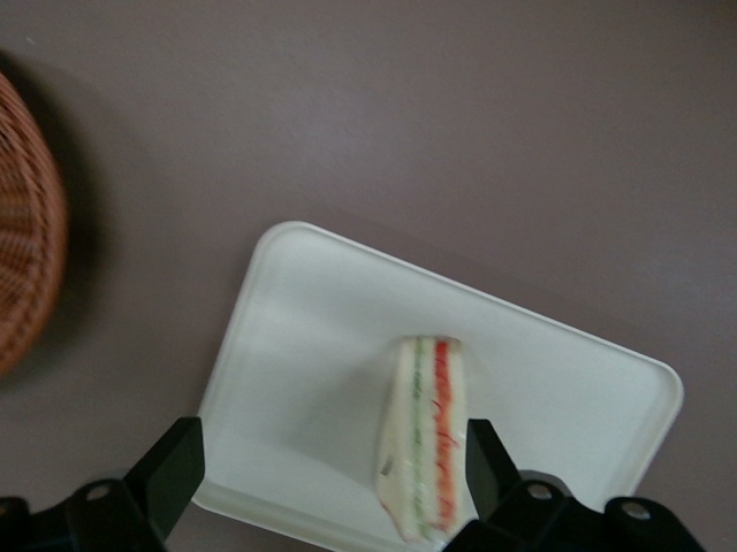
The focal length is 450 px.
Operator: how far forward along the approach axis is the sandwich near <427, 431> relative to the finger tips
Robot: About 14.9 cm.
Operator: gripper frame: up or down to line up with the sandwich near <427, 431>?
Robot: Down.
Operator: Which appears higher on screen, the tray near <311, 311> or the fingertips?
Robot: The tray near <311, 311>.
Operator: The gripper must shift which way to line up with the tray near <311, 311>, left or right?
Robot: Left.
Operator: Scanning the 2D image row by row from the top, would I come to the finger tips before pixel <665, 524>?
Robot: Yes.
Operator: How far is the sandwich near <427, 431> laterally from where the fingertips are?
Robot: Right by 5.4 cm.
